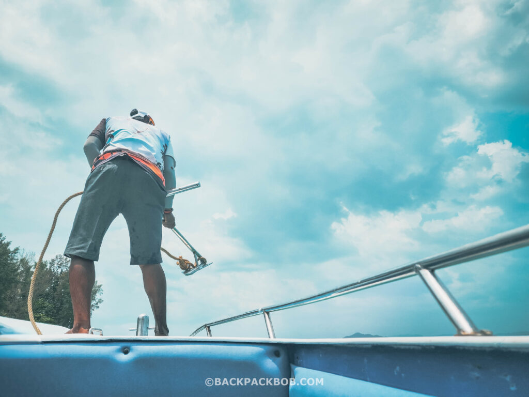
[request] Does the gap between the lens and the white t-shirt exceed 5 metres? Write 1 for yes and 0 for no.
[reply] 0
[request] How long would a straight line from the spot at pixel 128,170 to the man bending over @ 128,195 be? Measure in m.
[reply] roughly 0.14 metres
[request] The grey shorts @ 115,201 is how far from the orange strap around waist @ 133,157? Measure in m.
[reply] roughly 0.27 metres
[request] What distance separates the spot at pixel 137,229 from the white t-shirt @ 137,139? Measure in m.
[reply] roughly 0.58 metres
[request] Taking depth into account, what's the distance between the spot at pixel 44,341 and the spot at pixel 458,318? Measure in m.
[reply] roughly 1.43 metres
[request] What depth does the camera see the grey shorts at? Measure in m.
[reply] roughly 2.36 metres
